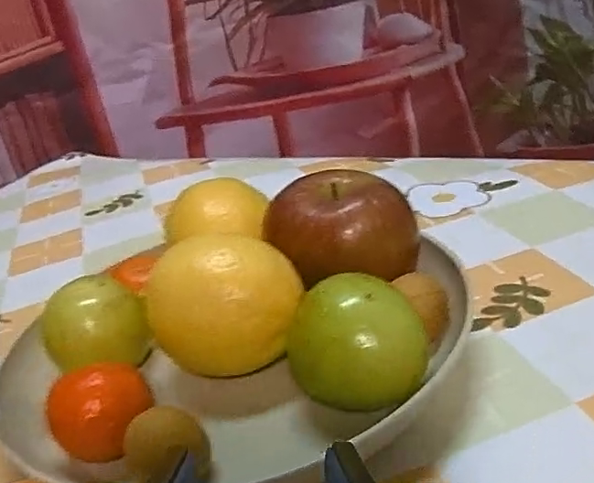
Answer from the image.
- the surface at (210, 339) depth (from camera): 9 in
- the surface at (236, 279) compared to the surface at (527, 151), nearer: the surface at (236, 279)
- the surface at (377, 79) camera depth: 38 in
